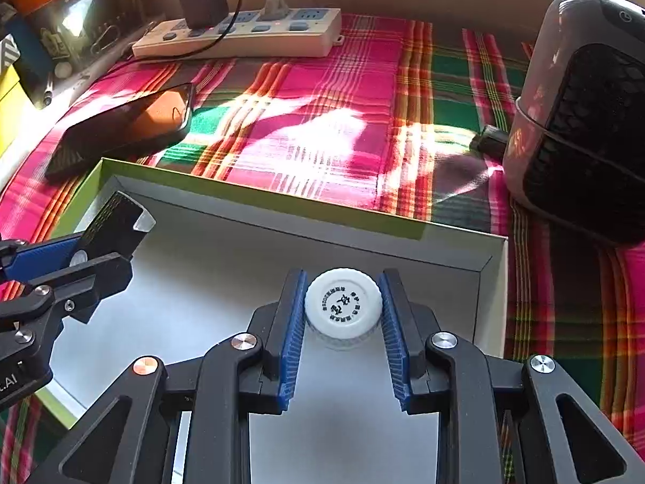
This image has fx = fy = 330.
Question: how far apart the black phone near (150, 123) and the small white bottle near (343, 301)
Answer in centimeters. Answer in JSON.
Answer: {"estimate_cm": 22.4}

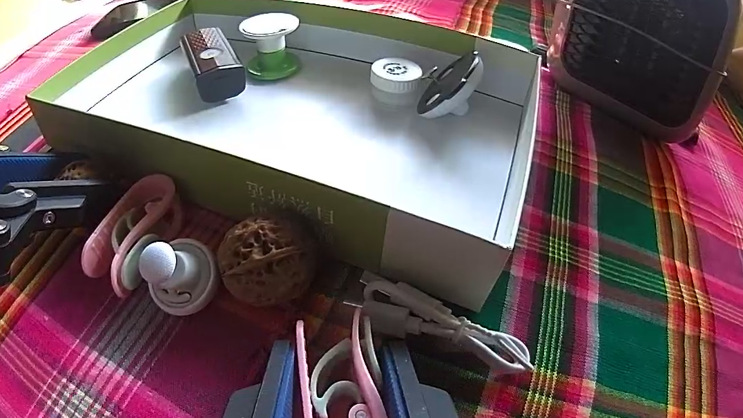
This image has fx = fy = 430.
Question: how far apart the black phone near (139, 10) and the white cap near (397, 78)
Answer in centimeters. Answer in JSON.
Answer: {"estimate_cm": 27.4}

